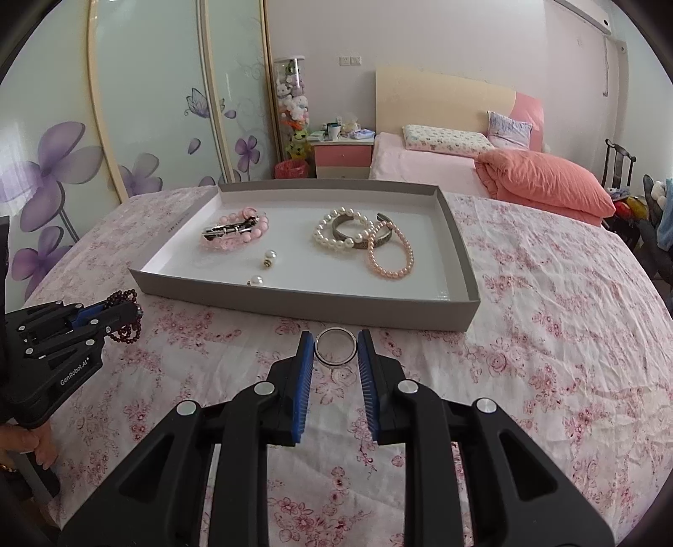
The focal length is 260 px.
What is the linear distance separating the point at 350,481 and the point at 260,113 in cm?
222.7

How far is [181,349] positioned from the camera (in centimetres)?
18.1

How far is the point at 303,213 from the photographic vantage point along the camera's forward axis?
1.071 feet

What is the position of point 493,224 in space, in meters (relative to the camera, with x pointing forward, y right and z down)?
(0.299, 0.211, -0.065)

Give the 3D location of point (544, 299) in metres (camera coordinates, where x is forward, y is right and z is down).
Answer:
(0.195, 0.207, 0.026)

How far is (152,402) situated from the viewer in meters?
0.142

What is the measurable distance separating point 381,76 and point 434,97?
44.6 cm

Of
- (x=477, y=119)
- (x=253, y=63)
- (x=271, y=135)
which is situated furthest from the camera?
(x=271, y=135)

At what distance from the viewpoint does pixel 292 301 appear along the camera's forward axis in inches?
7.23

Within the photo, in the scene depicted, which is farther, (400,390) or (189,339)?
(189,339)

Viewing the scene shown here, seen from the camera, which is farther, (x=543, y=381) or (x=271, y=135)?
(x=271, y=135)

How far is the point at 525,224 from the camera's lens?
301 millimetres

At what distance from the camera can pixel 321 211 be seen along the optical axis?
32.8cm

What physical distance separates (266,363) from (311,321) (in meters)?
0.049

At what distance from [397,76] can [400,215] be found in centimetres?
195.5

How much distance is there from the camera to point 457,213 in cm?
32.1

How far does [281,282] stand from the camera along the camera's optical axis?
235 millimetres
